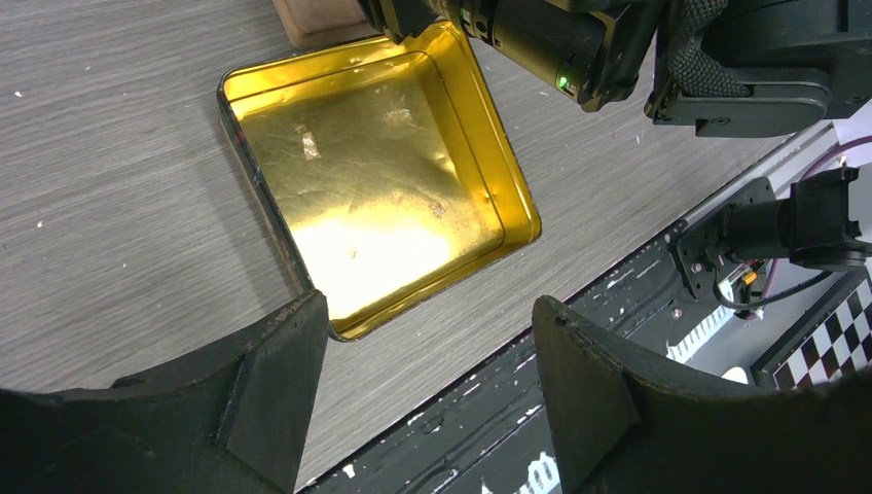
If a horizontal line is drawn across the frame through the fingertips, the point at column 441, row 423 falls below it.
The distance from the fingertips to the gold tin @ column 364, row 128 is 21.2 centimetres.
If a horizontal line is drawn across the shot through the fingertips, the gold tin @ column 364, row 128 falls above it.
